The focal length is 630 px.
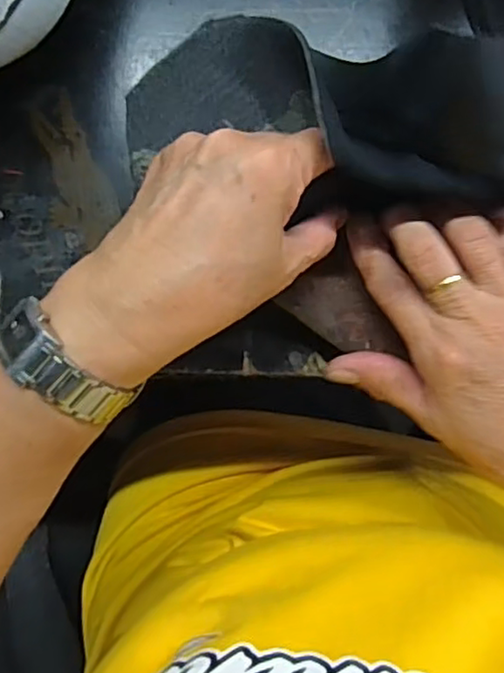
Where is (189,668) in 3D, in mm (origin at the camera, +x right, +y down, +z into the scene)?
(-20, 112, 244)

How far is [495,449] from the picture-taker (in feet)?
0.917

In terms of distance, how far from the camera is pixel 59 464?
0.272 m

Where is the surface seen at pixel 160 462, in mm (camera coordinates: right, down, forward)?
(-65, 89, 504)

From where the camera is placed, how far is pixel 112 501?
0.517 m

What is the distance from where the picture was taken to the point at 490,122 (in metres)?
0.251

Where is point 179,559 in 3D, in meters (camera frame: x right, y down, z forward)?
(-0.041, 0.131, 0.417)

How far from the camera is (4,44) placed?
283 mm

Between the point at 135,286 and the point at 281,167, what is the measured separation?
0.243 feet

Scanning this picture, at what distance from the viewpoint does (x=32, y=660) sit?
540mm

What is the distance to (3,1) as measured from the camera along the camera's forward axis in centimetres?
26.5

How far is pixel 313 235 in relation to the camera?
286 millimetres

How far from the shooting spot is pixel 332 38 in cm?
34.2

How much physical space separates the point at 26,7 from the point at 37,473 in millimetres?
204

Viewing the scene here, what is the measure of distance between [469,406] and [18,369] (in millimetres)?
186

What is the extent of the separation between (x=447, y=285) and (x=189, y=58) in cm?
18.8
